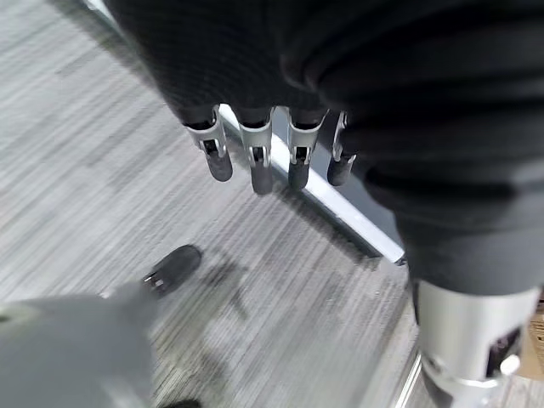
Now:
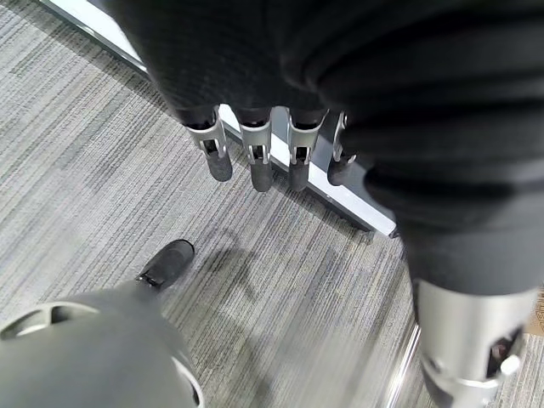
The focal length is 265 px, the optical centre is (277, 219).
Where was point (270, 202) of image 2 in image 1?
[281, 219]
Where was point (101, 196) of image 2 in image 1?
[121, 197]
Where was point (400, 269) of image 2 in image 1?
[404, 299]
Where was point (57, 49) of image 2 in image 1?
[102, 58]
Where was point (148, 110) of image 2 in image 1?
[176, 121]
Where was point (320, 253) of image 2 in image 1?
[325, 275]
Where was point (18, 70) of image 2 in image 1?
[63, 71]
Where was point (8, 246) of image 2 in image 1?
[24, 234]
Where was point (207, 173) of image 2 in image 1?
[224, 186]
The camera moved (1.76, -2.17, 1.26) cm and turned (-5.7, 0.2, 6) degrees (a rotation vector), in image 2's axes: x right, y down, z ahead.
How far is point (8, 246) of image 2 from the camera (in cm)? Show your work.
Match in image 1: (24, 234)
Lens distortion: small
With the camera's turn undone = (24, 234) rotated by (5.7, -0.2, -6) degrees = (25, 234)
Parallax in x = 25 - 8 = 17 px
Pixels from centre = 25 - 277 = -252 px
Depth = (focal length * move right - pixels from centre * move ahead) / parallax = (265 * 1.76 - (-252) * 1.26) / 17 = (466.4 - (-317.52)) / 17 = 783.92 / 17 = 46.1 cm
